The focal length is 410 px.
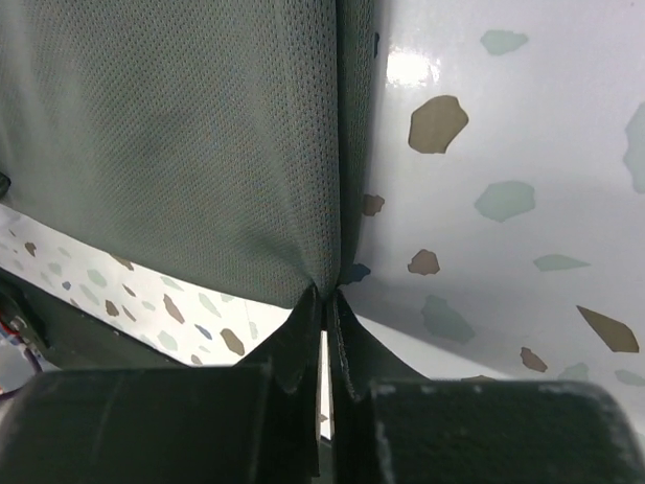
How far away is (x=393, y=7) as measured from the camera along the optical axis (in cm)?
8.8

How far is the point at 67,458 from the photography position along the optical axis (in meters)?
0.030

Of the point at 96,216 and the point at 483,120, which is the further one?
the point at 96,216

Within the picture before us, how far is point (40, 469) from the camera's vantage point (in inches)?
1.14

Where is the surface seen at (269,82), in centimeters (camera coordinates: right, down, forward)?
(-1.5, -4.4, 11.4)

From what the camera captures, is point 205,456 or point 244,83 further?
point 244,83

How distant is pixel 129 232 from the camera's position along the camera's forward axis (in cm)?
19.4

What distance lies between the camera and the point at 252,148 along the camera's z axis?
132 millimetres

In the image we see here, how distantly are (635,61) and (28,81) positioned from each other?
0.666 ft

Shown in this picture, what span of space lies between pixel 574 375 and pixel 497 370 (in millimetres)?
22

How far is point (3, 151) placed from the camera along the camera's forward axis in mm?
212

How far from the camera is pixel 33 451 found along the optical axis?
0.030 meters

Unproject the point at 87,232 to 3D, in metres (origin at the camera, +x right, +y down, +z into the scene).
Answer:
(-0.124, -0.005, 0.217)

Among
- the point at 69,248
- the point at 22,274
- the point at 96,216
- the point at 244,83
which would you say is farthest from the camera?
the point at 22,274

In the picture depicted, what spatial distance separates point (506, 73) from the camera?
0.084 metres

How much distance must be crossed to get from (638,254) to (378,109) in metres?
0.068

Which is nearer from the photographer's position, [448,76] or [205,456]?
[205,456]

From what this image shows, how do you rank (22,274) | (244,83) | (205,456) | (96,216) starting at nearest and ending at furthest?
(205,456), (244,83), (96,216), (22,274)

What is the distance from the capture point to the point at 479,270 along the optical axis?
113mm

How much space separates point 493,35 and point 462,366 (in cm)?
10.2

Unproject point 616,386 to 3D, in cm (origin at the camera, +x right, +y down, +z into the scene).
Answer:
(8.2, 4.0, 11.1)

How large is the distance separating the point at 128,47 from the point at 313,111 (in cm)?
7.1

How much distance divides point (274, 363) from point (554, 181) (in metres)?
0.072
